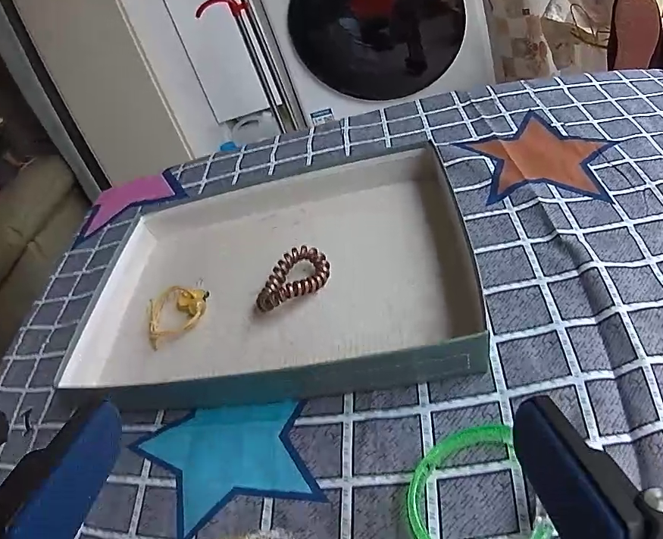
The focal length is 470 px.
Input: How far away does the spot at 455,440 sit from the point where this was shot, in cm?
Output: 21.5
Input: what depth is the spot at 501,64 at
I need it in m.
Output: 1.275
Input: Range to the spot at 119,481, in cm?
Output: 25.3
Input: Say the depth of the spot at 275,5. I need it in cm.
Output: 111.7
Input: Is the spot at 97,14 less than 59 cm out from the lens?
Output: no
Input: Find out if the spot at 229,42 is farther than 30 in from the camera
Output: yes
